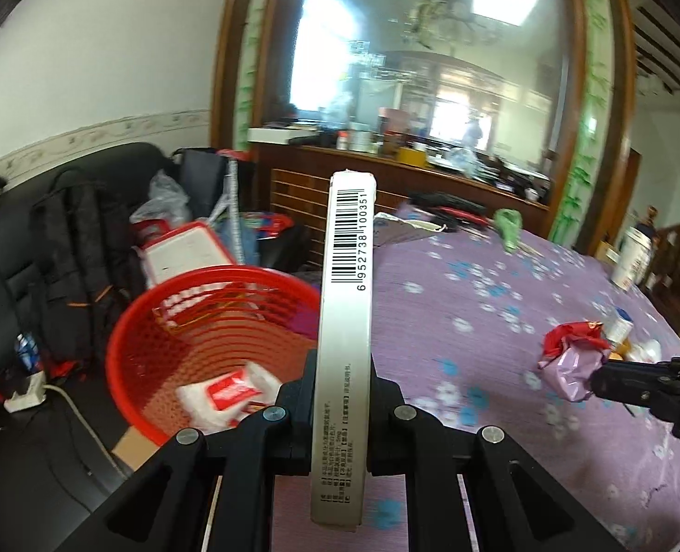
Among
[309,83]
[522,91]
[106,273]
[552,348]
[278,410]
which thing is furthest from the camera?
[309,83]

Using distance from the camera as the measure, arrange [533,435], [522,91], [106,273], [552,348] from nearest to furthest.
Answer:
1. [552,348]
2. [533,435]
3. [106,273]
4. [522,91]

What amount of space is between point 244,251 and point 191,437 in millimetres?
858

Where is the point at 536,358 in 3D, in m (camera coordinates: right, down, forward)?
(0.245, 0.100, 0.282)

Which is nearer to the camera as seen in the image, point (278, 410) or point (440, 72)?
point (278, 410)

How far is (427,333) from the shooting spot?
0.302m

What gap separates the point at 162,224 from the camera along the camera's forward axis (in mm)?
791

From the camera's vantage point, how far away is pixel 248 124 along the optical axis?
1091mm

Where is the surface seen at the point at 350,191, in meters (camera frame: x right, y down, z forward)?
(0.003, -0.027, 0.090)

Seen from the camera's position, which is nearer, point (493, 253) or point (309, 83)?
point (493, 253)

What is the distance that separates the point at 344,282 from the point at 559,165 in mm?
1116

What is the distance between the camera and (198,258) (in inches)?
28.22

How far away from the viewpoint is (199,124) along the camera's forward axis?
1275 millimetres

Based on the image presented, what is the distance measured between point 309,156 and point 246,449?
1.091 m

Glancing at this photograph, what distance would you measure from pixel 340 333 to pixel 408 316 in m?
0.263

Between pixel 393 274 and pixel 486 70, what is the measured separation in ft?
3.401

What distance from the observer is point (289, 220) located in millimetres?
1044

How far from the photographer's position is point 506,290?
1.368 feet

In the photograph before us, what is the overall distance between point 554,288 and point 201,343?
0.613m

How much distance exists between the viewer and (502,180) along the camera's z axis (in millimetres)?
852

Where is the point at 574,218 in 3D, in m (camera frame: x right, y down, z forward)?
(1.006, -0.256, 0.895)

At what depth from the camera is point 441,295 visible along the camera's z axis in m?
0.375

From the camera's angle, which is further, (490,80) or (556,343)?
(490,80)
